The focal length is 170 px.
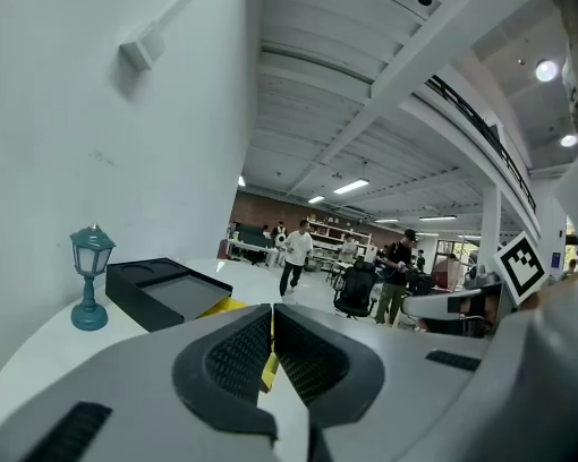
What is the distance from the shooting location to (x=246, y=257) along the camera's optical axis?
4.443 metres

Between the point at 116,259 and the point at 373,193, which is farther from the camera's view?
the point at 373,193

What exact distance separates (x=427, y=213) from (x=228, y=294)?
5.670m

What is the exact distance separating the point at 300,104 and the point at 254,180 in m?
3.262

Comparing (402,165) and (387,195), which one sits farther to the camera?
(387,195)

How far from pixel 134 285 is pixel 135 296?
0.021 meters

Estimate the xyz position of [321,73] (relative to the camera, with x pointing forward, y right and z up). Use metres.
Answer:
(1.252, 0.350, 1.494)

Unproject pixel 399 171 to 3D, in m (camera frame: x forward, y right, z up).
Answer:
(3.007, 2.212, 1.141)

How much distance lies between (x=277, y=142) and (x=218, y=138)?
2.343 m

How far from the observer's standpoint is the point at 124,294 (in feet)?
0.835

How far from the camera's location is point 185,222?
2.510 ft

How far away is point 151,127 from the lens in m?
0.339

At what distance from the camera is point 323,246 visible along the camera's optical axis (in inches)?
194.94

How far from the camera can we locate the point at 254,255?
4.436 meters

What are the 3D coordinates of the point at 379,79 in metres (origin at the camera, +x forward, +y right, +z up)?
(1.182, 0.888, 1.389)

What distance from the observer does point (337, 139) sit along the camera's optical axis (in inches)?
96.38

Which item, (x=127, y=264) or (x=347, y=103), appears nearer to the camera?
(x=127, y=264)

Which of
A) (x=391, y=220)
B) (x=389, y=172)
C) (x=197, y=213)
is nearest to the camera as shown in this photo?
(x=197, y=213)

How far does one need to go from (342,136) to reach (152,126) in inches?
98.67

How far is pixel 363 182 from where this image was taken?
307.7 centimetres

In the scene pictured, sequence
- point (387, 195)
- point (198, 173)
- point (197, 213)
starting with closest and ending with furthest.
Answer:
1. point (198, 173)
2. point (197, 213)
3. point (387, 195)

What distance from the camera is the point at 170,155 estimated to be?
0.484m

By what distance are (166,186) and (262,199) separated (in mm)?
4360
